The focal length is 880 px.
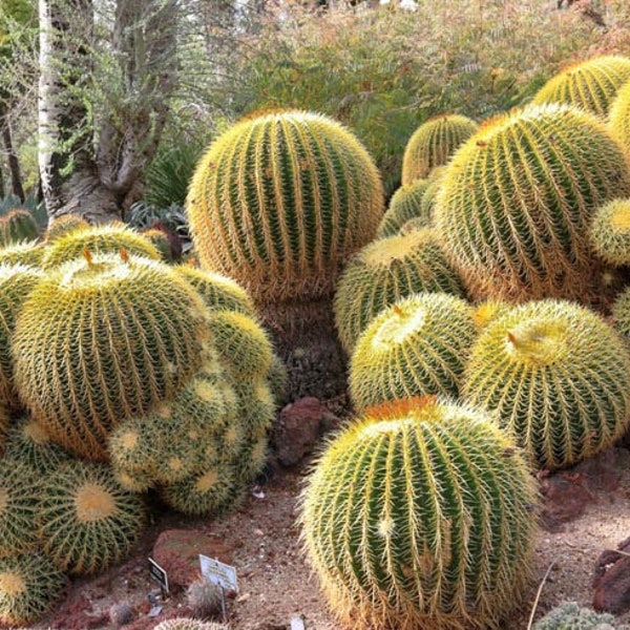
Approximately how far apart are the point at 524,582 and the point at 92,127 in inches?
219

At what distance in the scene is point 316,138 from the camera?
4180 millimetres

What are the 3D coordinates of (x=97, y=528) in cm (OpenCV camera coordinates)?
(-78, 76, 315)

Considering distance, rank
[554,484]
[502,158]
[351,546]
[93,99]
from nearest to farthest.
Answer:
[351,546], [554,484], [502,158], [93,99]

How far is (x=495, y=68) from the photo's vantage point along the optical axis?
325 inches

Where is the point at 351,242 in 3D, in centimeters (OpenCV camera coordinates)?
(17, -35, 423)

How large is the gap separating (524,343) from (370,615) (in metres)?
1.14

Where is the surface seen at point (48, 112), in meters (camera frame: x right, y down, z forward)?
(-2.22, -1.69, 7.38)

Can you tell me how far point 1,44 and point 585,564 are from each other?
30.6 feet

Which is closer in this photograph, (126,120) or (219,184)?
(219,184)

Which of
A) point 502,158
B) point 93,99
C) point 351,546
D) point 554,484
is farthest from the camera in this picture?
point 93,99

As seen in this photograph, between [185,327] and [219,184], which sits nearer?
[185,327]

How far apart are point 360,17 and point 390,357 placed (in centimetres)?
720

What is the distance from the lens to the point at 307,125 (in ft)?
13.9

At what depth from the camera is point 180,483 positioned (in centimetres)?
333

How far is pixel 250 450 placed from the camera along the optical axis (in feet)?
11.8

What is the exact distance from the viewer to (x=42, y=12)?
7184 mm

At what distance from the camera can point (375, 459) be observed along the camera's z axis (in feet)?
7.88

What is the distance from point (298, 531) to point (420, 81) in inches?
245

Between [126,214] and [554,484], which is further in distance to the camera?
[126,214]

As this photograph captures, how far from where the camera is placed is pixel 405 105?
27.2 feet

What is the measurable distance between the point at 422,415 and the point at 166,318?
1147mm

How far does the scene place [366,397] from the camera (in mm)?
3412
